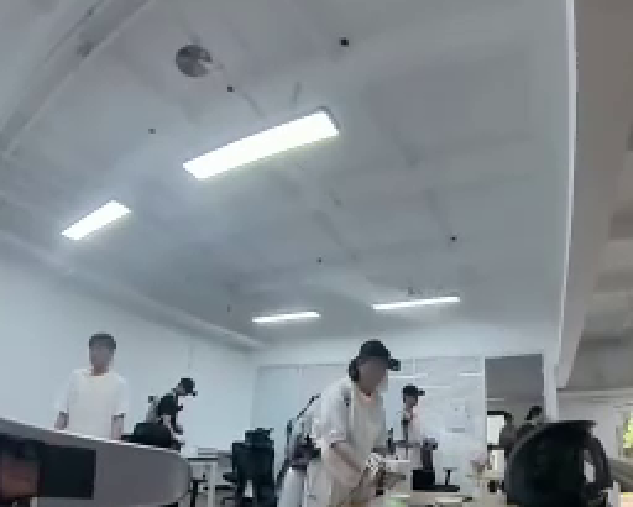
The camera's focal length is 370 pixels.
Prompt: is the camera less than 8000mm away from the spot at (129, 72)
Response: yes

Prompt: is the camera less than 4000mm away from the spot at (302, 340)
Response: no

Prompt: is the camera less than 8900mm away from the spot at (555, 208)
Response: yes

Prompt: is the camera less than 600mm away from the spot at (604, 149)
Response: no

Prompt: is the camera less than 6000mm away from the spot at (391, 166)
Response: yes

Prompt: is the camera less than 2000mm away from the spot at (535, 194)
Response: no

